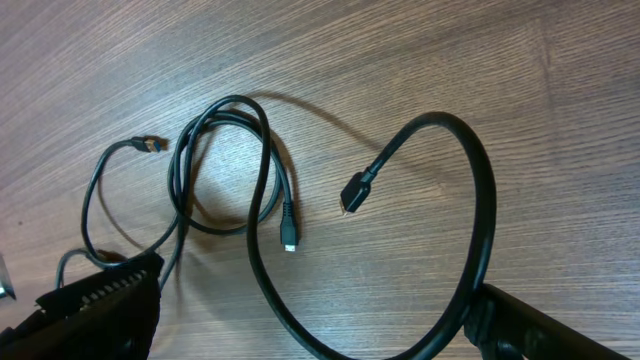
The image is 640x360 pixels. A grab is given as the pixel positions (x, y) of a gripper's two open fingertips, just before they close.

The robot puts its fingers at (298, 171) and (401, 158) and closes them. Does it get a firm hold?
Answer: No

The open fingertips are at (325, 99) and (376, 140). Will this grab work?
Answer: No

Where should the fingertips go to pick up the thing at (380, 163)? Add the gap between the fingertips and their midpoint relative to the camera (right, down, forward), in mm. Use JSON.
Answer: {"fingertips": [[438, 103], [458, 170]], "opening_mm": 33, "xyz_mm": [62, -19, 151]}

